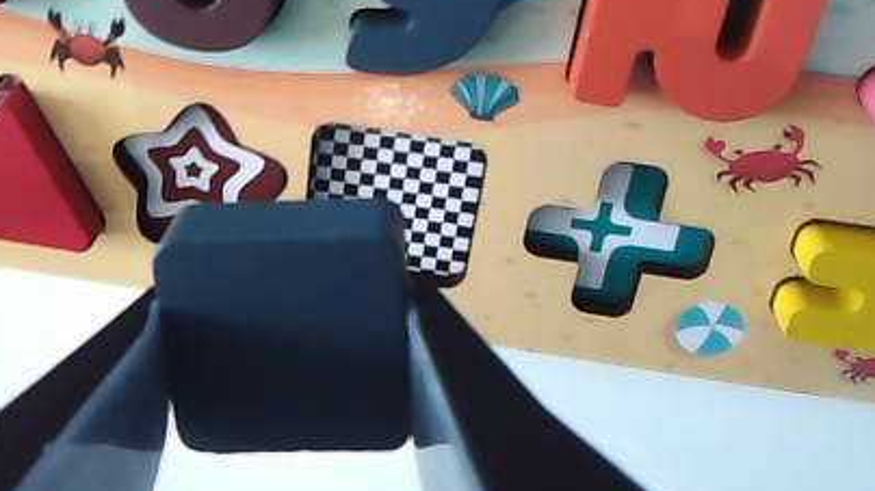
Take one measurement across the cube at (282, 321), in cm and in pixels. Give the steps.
Physical span ≈ 2.9 cm
Endpoints: (281, 203), (285, 451)
Span in the image = √((285 − 281)² + (451 − 203)²) = 248 px
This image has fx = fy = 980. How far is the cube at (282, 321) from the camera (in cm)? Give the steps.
Depth = focal length × physical span ÷ span in the image = 980 × 2.9 ÷ 248 = 11.5 cm
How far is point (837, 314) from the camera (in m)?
0.19
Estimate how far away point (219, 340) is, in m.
0.11
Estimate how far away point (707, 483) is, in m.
0.23
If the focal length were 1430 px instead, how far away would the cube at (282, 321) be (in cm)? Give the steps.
Depth = focal length × physical span ÷ span in the image = 1430 × 2.9 ÷ 248 = 16.7 cm
